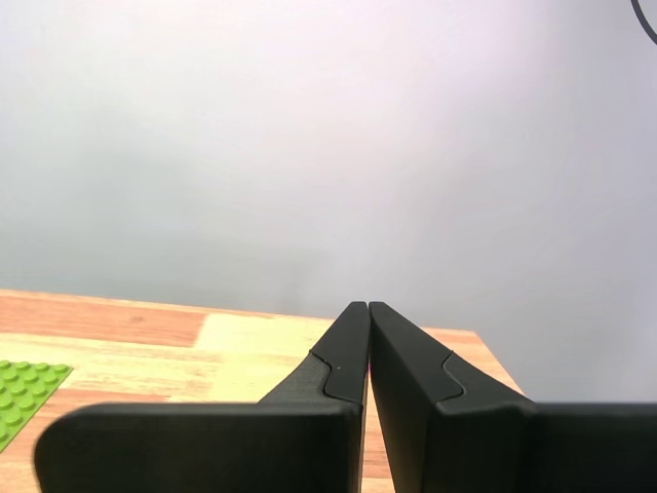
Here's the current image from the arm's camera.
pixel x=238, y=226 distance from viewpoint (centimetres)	102
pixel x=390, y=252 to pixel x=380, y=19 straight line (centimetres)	55
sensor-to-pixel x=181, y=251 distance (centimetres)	103
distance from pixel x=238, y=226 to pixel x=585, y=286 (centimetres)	98
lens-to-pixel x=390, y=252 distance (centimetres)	107
